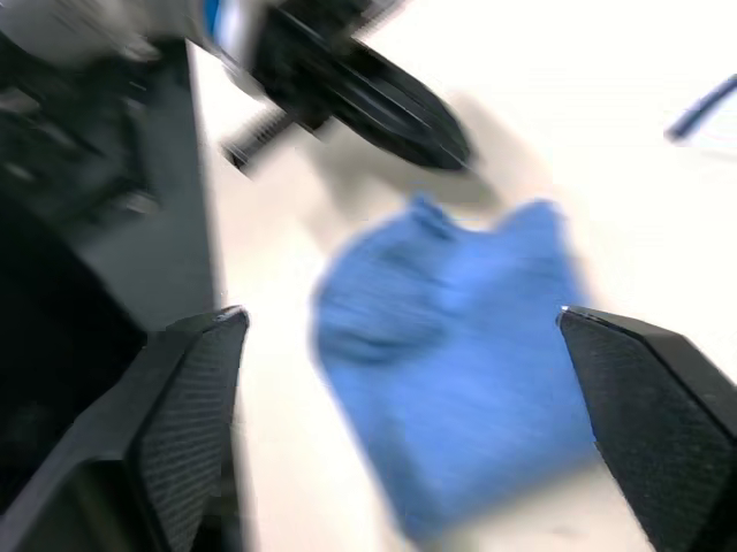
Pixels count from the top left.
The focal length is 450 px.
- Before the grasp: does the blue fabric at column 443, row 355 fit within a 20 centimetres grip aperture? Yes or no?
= Yes
